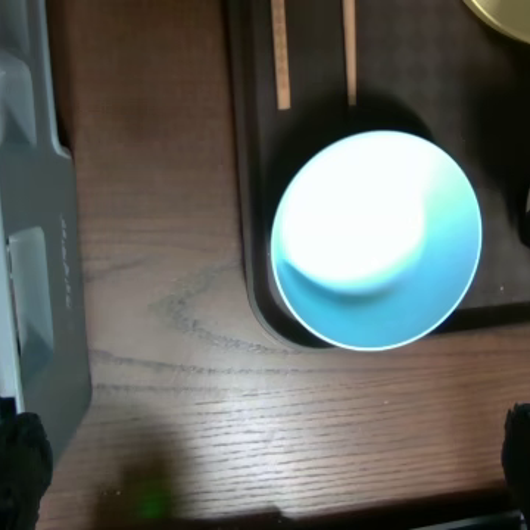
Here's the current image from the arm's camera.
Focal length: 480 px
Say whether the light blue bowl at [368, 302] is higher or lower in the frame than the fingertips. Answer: higher
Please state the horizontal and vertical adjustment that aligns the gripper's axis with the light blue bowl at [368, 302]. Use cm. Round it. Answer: 6 cm to the right and 8 cm down
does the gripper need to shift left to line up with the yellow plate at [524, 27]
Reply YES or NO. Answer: NO
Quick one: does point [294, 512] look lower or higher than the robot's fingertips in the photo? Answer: lower
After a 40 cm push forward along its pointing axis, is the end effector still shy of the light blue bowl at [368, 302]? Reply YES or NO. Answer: NO
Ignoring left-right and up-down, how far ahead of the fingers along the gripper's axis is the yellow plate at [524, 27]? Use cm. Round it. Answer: 26 cm
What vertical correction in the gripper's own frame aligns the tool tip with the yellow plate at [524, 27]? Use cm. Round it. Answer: 8 cm up
